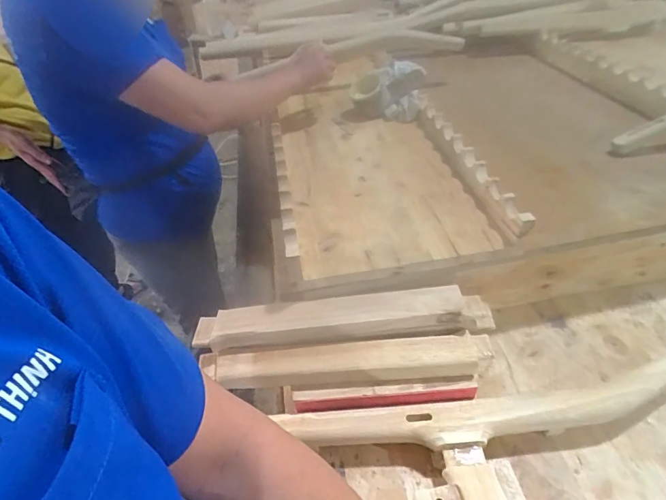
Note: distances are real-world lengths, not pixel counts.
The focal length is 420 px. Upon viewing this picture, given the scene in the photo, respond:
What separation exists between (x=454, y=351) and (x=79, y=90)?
0.78 meters

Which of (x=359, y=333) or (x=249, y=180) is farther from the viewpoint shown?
(x=249, y=180)

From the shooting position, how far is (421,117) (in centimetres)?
88.5

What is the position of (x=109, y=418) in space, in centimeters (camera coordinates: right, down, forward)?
(-10.7, 8.0, 19.9)

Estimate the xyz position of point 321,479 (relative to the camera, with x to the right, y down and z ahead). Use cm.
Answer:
(-1.0, 20.0, 36.4)

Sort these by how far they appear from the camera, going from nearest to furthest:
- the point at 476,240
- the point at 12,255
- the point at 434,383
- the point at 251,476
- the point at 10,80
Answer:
the point at 12,255 → the point at 251,476 → the point at 434,383 → the point at 476,240 → the point at 10,80

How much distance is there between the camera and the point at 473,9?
105.1 centimetres

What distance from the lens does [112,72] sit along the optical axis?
76.6cm

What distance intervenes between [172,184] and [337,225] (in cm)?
44.7

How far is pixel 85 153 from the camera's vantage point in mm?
822

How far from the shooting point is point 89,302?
24.3cm

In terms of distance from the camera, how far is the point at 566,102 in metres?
0.92

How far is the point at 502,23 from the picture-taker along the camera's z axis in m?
1.19

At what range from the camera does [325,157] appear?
0.86 metres

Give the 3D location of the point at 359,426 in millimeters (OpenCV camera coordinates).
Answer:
(34, 232, 548)

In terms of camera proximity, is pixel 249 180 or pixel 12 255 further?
pixel 249 180

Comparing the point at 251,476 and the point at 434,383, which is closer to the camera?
the point at 251,476

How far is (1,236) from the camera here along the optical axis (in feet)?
0.69

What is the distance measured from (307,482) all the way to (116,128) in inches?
28.45

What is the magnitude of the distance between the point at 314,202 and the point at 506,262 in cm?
33.5

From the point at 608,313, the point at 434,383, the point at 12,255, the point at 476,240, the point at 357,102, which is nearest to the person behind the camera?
the point at 12,255

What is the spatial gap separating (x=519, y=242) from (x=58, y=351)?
566 mm

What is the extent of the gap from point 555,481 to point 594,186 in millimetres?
505
